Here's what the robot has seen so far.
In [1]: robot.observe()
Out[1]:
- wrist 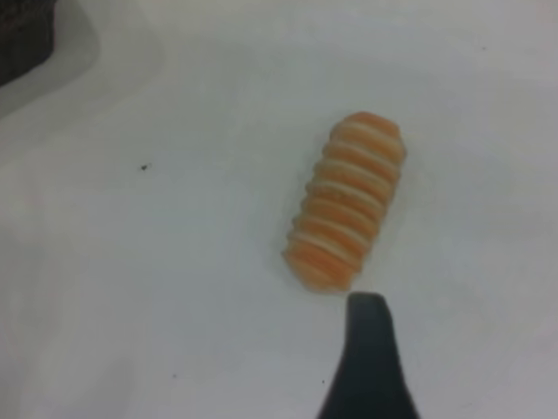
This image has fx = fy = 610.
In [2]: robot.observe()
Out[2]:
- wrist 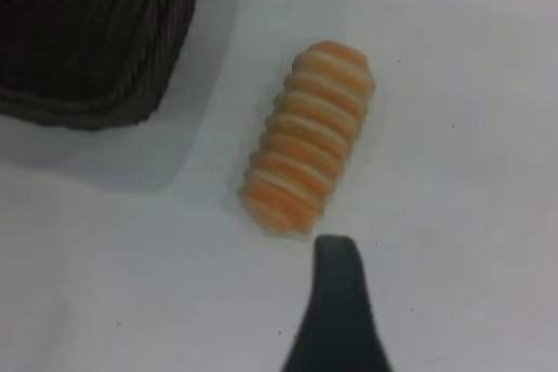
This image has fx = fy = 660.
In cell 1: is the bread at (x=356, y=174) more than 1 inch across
yes
